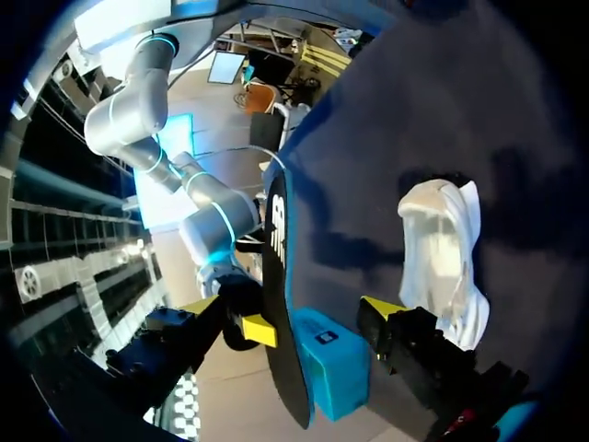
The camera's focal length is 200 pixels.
Tell me how far it is between the spot at (189, 79) and the spot at (155, 231). Report lengths in metres.
2.01 m.
Could you check if the spot at (290, 107) is closer to the camera than 1.9 m? Yes or no?
Yes.
please estimate depth for the spot at (230, 147)
Report lengths in metres.
2.01 m.
Give me the depth of the spot at (224, 213). Report lengths in metres.
0.39 m.
What's the distance to the spot at (155, 231) from the camera position? Report lengths in metres.
1.82 m.
the depth at the spot at (219, 242)? Report lengths in metres.
0.38 m.
